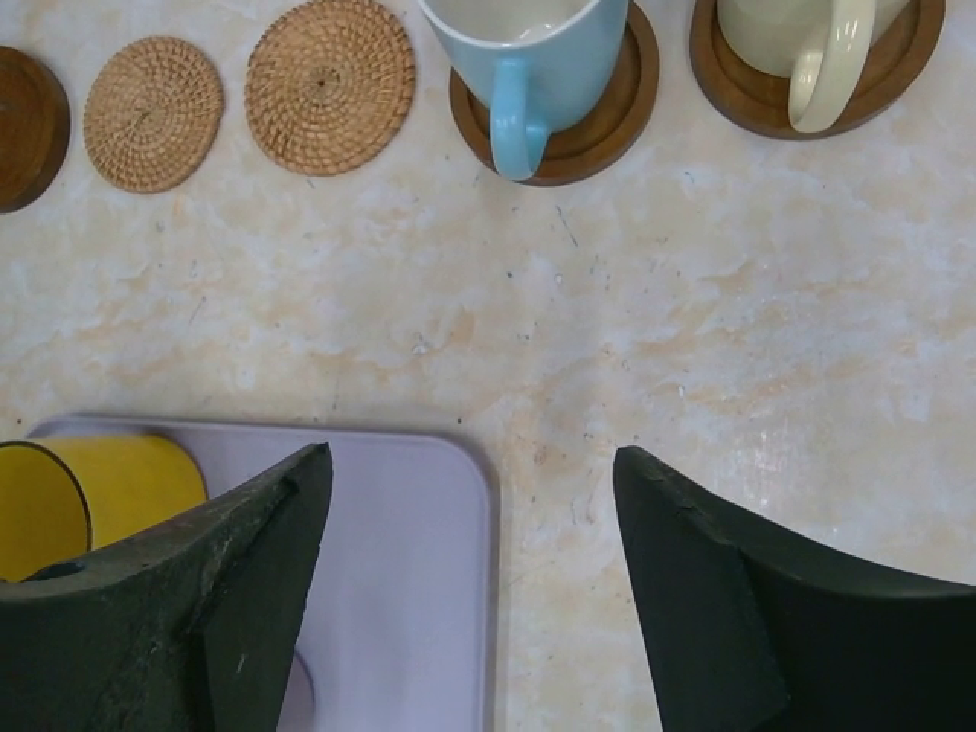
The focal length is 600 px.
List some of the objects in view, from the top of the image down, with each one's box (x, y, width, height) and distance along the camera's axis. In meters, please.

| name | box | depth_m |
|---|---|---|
| round woven coaster | [246, 0, 169, 175] | 0.341 |
| light blue mug | [418, 0, 212, 181] | 0.219 |
| round wooden coaster | [689, 0, 257, 140] | 0.284 |
| cream mug | [718, 0, 191, 133] | 0.252 |
| round wooden coaster | [450, 2, 209, 184] | 0.304 |
| round woven coaster | [84, 37, 140, 157] | 0.367 |
| light purple tray | [29, 416, 468, 316] | 0.322 |
| yellow mug | [0, 435, 206, 146] | 0.276 |

